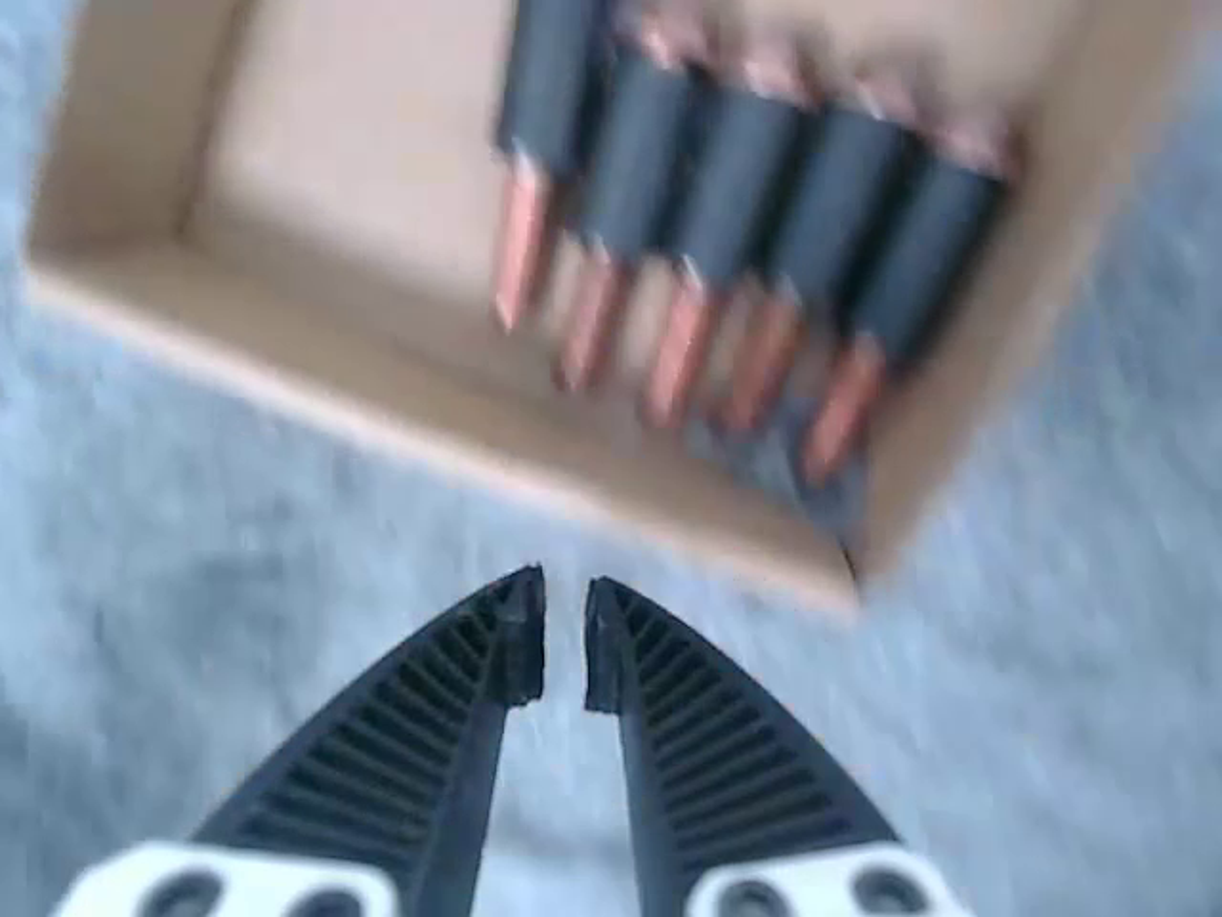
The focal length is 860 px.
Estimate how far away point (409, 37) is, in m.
0.18
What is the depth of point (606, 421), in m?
0.20
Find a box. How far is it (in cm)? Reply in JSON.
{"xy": [270, 201], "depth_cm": 19.1}
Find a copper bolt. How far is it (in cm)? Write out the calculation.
Pixel: (860, 377)
Edges: (809, 481), (875, 341)
Size in pixels = sqrt((875 - 809)**2 + (481 - 341)**2) = 155 px
Actual size ~ 3.4 cm
Depth = focal length * actual size / size in pixels = 860 * 3.4 / 155 = 18.9 cm
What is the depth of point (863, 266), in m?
0.18
